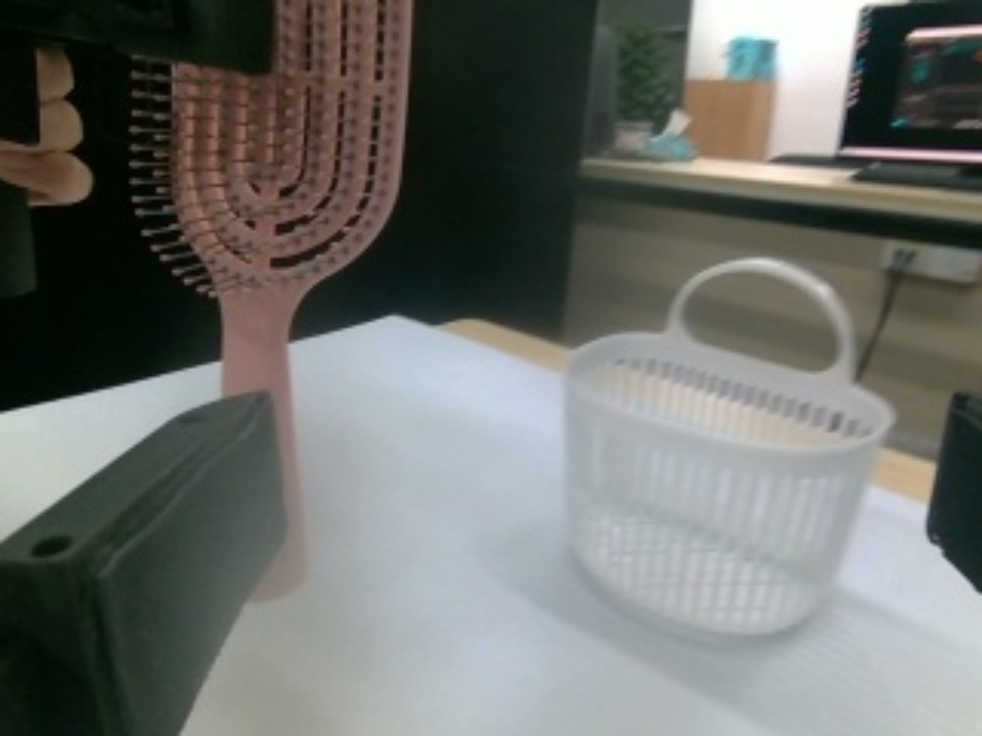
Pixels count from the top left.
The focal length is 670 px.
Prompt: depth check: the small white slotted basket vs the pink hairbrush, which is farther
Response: the small white slotted basket

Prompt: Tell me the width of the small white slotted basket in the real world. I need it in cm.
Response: approximately 12.5 cm

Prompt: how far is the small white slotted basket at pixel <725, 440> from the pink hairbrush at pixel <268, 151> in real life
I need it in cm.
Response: approximately 17.7 cm

